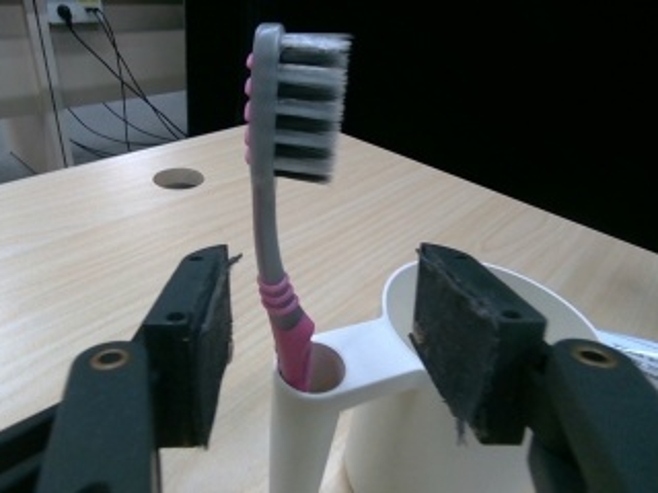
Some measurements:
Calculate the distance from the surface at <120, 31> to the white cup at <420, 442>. roughly 185.2 cm
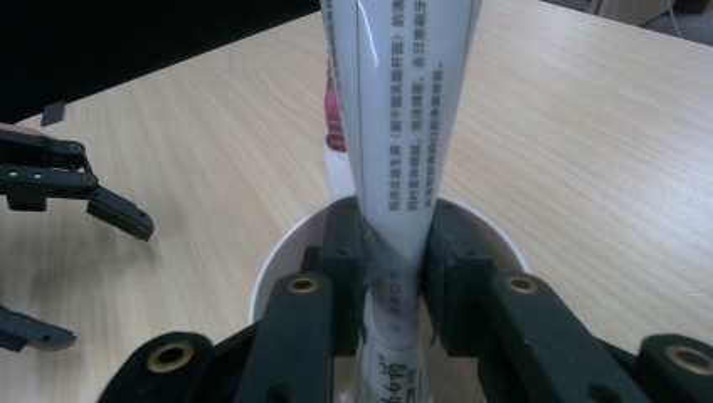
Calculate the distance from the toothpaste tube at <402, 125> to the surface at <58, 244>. roughly 30.3 cm
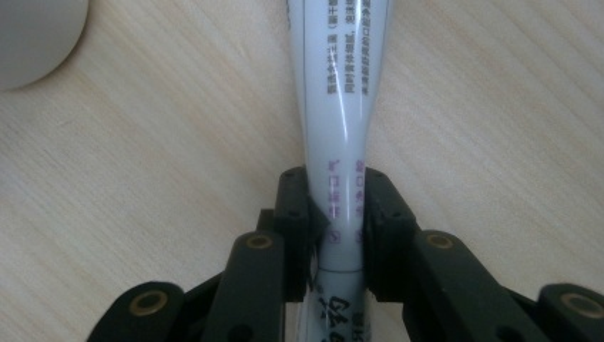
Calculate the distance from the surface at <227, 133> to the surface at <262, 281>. roughly 7.1 cm
